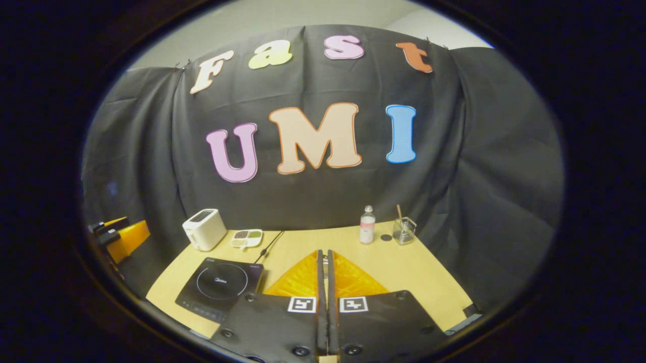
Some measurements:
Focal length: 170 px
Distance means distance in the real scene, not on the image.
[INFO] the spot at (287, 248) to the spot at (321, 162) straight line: 46.5 centimeters
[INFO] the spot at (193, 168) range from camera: 65.4 centimeters
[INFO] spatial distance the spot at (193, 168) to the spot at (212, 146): 19.4 centimeters
